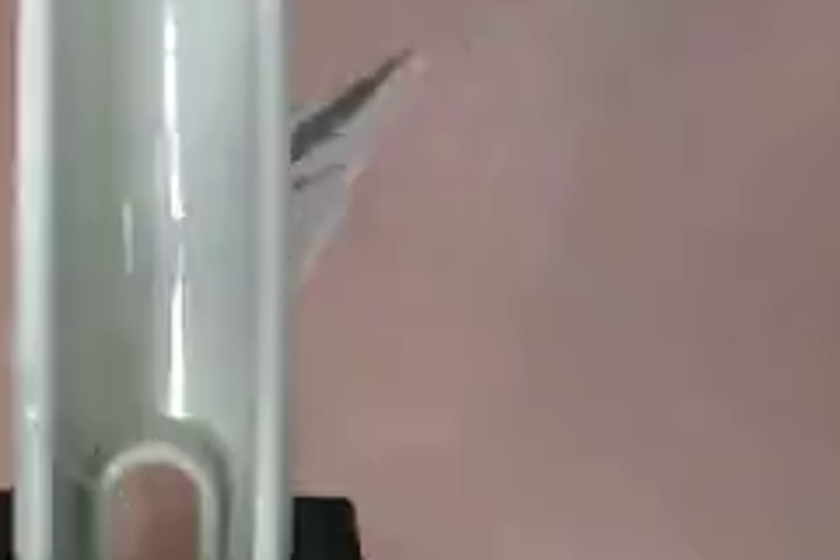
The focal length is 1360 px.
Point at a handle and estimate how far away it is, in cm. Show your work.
Location: (152, 120)
Opposite edges: (14, 333), (280, 330)
Size in the image = sqrt((280 - 14)^2 + (333 - 330)^2) = 266 px
Real size ≈ 2.8 cm
Depth = focal length * real size / size in the image = 1360 * 2.8 / 266 = 14.3 cm
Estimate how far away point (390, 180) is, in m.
0.583
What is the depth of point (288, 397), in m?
0.145
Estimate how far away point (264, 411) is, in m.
0.144
